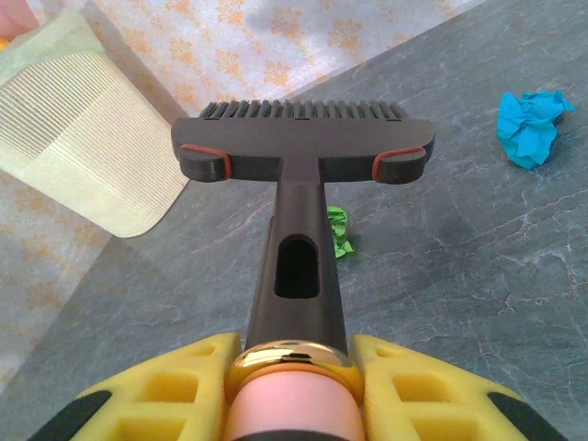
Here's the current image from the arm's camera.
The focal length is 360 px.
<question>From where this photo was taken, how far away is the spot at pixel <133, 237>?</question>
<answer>About 664 mm</answer>
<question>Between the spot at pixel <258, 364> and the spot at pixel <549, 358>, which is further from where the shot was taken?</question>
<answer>The spot at pixel <549, 358></answer>
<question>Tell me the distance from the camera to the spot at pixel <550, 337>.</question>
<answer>About 177 mm</answer>
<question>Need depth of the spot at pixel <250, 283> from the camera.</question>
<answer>About 356 mm</answer>
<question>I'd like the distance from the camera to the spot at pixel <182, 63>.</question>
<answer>About 682 mm</answer>
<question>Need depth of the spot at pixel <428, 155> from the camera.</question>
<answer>About 187 mm</answer>
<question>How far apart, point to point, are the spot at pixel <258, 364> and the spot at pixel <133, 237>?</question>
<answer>About 663 mm</answer>
